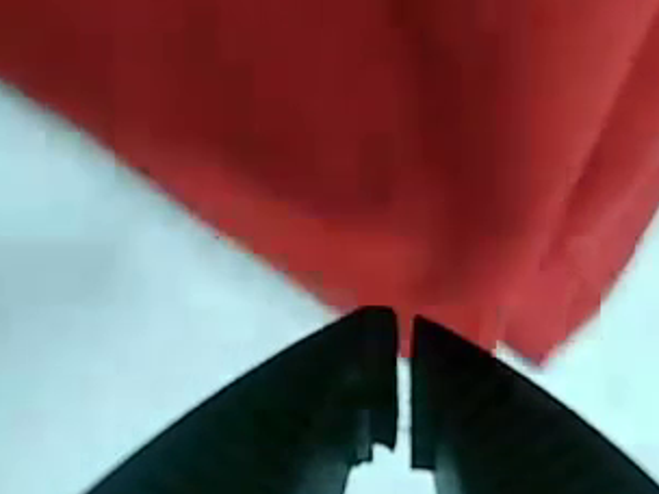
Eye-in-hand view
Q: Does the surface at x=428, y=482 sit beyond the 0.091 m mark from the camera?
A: yes
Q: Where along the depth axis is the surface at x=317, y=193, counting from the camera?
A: 0.162 m
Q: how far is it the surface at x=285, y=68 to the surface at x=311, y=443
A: 0.070 m
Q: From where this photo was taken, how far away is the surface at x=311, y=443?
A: 0.107 m
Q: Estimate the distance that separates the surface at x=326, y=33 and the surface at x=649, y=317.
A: 0.084 m
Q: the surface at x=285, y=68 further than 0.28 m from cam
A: no
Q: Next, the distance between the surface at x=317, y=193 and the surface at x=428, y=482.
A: 0.063 m
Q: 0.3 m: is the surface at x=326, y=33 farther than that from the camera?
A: no
